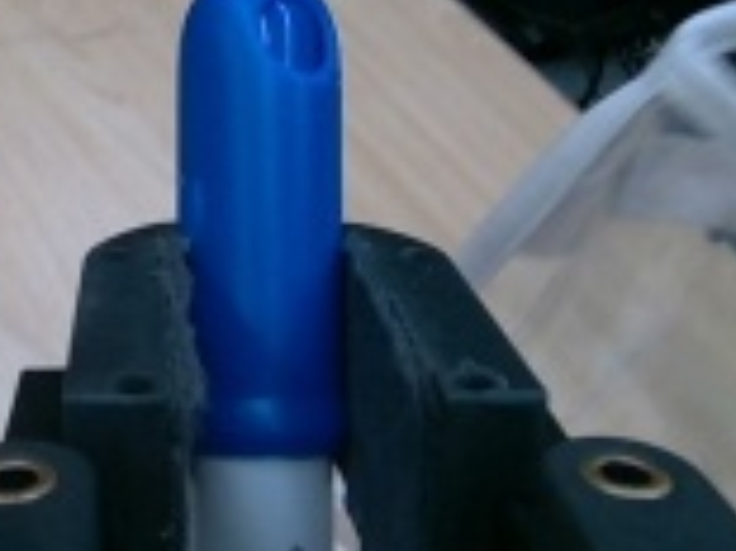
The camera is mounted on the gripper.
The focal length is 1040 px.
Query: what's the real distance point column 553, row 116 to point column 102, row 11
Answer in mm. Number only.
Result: 246
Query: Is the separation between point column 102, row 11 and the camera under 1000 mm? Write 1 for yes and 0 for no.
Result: 1
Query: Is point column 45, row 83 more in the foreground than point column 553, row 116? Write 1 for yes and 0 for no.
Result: 1
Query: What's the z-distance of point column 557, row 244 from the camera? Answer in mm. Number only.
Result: 253
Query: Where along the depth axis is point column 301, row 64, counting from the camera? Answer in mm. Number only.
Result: 113
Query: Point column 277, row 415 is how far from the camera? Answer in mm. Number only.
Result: 105
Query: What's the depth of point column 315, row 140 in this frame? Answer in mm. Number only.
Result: 112
